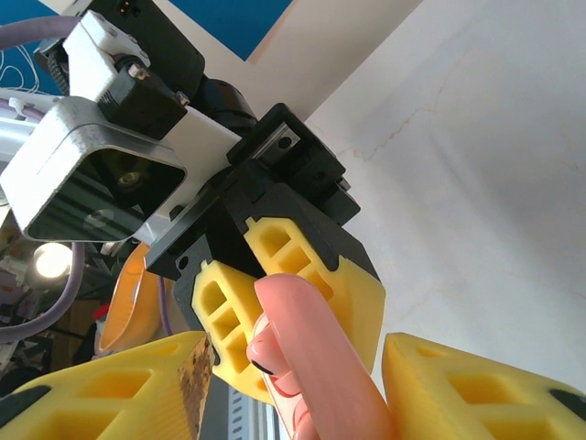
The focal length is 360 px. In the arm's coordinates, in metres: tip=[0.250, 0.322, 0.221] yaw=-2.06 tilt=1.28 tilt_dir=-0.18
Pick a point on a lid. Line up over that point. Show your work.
Lid: pixel (320, 358)
Spot straight below the gripper: (557, 439)
Error right in the image: about 0.014 m (measured in the arm's xy plane; from this camera angle, the point appears left of the landing spot)
Error up in the image: about -0.006 m (measured in the arm's xy plane; from this camera angle, the point appears above the landing spot)
Image right, in the arm's axes = (cos(yaw), sin(yaw)) = (cos(-2.06), sin(-2.06)) = (-0.470, -0.883)
Image up, in the arm's axes = (-sin(yaw), cos(yaw)) = (0.883, -0.470)
Move = error right * image right + error up * image up = 0.014 * (-0.470, -0.883) + (-0.006) * (0.883, -0.470) = (-0.012, -0.010) m
New position = tip + move = (0.250, 0.322) + (-0.012, -0.010) = (0.238, 0.312) m
Length of the move = sqrt((-0.012)^2 + (-0.010)^2) = 0.016 m
Lined up before the move (within 0.02 m)? 0.016 < 0.02, so yes
